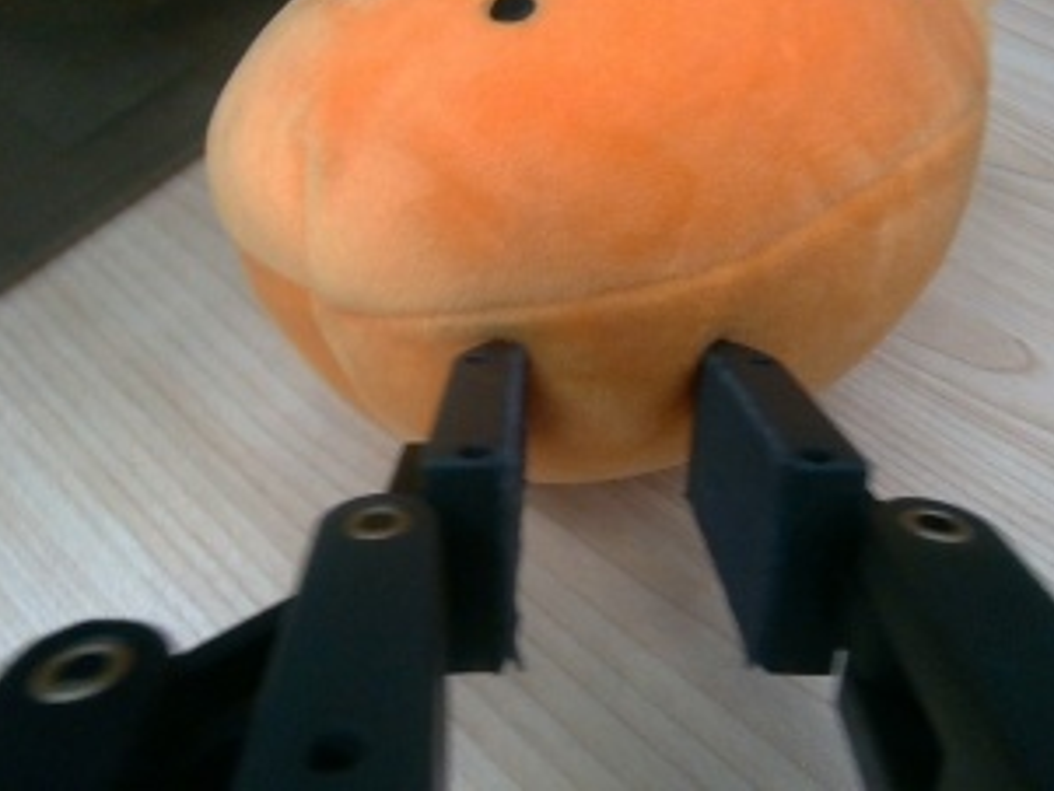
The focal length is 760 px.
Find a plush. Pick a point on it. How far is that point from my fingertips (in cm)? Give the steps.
Where the fingertips would meet: at (594, 414), depth ~ 11.2 cm
Plush: at (604, 155), depth ~ 9.1 cm
Forward = object depth - fingertip depth = 9.1 - 11.2 = -2.1 cm
Right of the fingertips ~ -0.1 cm
Down from the fingertips ~ -3.2 cm
Distance = sqrt(forward**2 + right**2 + down**2) = sqrt((-2.1)**2 + (-0.1)**2 + (-3.2)**2) = 3.8 cm
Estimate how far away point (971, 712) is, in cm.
5.2
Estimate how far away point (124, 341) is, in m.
0.191
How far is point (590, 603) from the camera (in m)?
0.155
